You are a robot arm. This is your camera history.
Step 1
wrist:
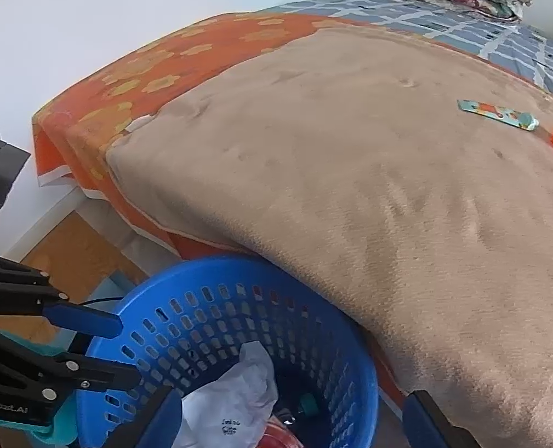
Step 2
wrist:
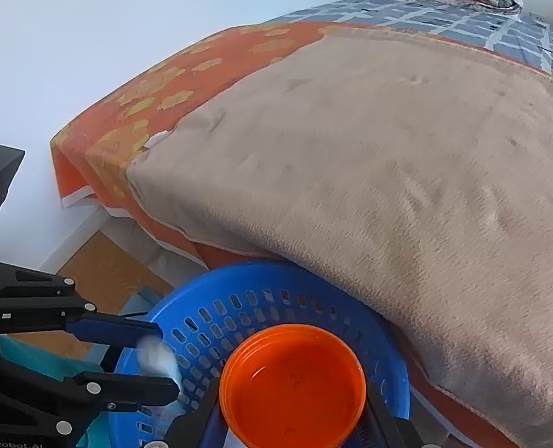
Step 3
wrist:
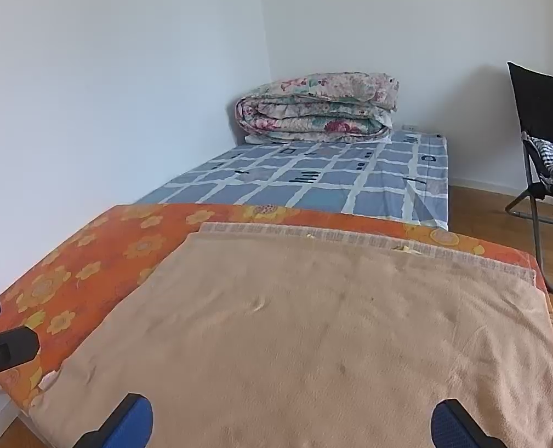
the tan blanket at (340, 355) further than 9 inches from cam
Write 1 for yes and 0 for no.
1
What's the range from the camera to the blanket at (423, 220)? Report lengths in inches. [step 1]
9.4
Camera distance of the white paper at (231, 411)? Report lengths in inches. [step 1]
11.7
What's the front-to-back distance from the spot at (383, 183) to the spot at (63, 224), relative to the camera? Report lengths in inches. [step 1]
21.1
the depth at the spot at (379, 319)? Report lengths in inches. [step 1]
7.8
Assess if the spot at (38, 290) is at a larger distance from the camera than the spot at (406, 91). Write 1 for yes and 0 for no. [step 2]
0
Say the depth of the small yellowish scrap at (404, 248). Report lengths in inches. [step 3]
21.6
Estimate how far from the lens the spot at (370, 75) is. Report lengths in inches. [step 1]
16.2
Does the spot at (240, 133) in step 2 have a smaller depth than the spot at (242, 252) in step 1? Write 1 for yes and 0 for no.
0
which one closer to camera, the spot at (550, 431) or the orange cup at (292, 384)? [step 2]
orange cup at (292, 384)
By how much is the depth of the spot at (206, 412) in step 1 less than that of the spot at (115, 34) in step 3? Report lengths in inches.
26.7
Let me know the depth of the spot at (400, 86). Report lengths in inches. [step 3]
66.1
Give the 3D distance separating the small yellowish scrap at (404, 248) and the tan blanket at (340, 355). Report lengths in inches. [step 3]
10.3
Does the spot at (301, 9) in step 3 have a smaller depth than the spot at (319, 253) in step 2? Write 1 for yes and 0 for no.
0
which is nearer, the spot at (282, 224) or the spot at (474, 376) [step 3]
spot at (474, 376)
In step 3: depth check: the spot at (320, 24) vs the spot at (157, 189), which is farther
spot at (320, 24)
